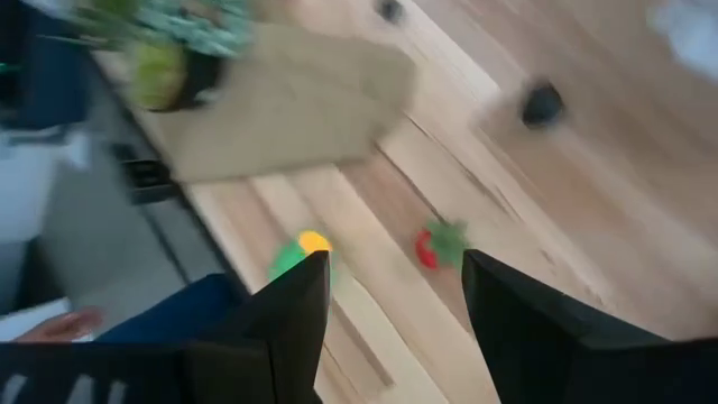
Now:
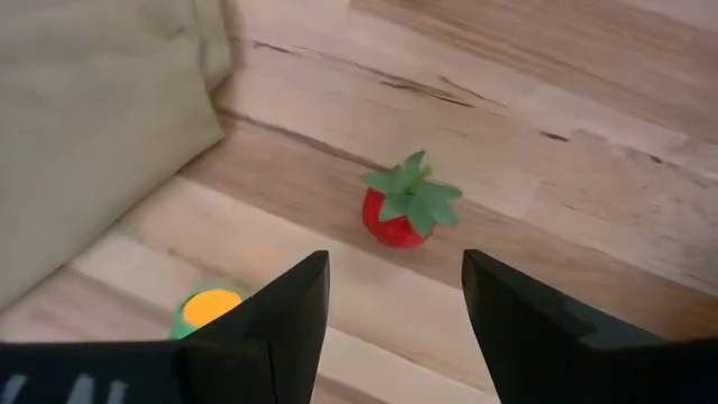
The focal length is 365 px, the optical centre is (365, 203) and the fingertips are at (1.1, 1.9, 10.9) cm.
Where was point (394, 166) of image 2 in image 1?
[449, 222]
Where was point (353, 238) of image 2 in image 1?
[406, 248]
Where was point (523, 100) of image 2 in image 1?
[534, 223]
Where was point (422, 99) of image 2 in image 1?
[482, 195]
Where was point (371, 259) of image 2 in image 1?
[410, 266]
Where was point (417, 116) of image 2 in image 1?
[475, 203]
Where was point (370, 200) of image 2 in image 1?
[422, 233]
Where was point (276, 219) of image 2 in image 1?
[371, 215]
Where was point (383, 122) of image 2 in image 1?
[455, 196]
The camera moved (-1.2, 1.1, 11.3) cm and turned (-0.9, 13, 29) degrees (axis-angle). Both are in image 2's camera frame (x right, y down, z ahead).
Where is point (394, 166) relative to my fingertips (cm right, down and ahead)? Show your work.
Match in image 1: (449, 222)
Lens distortion: small, but there's too little parallax to triangulate reliably
Depth by eye ≈ 16.9 cm
Right of the camera = (x − centre x) × depth ÷ focal length = (394 − 365) × 16.9 ÷ 365 = 1.3 cm
Down from the camera = (y − centre y) × depth ÷ focal length = (166 − 203) × 16.9 ÷ 365 = -1.7 cm
Offset = (right, down, depth) − fingertips = (1.3, -1.7, 16.9) − (1.1, 1.9, 10.9) = (0.2, -3.6, 6.0) cm
Between the fingers? no
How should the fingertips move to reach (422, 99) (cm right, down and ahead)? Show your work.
Match in image 1: (482, 195)
Lens distortion: small
Corrected for the turn = (482, 195) rotated by (0.9, -13, -29) degrees = (380, 156)
Disparity in y = 156 − 99 = 57 px
Pixels from centre = 156 − 203 = -47 px
Depth = (focal length × move down − pixels from centre × move ahead) ÷ disparity = (365 × 1.1 − (-47) × 11.3) ÷ 57 = (401.5 − (-531.1)) ÷ 57 = 932.6 ÷ 57 = 16.4 cm
Right of the camera = (x − centre x) × depth ÷ focal length = (422 − 365) × 16.4 ÷ 365 = 2.6 cm
Down from the camera = (y − centre y) × depth ÷ focal length = (99 − 203) × 16.4 ÷ 365 = -4.7 cm
Offset = (right, down, depth) − fingertips = (2.6, -4.7, 16.4) − (1.1, 1.9, 10.9) = (1.5, -6.6, 5.5) cm
Between the fingers? no
